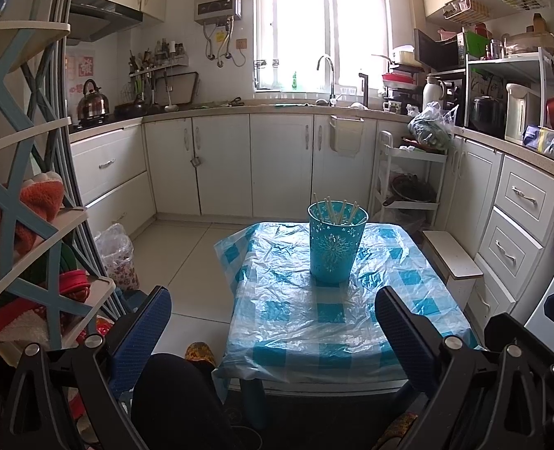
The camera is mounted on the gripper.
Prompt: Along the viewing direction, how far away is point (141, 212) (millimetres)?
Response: Looks like 1536 millimetres.

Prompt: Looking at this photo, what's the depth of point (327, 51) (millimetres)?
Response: About 1622 millimetres from the camera.

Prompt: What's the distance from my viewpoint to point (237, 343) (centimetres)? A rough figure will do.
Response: Its depth is about 41 centimetres.

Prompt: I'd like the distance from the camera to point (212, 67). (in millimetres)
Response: 1688 millimetres, roughly.

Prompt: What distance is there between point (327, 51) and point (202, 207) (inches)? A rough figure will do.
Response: I'd say 61 inches.

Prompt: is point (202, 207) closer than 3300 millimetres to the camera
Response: yes

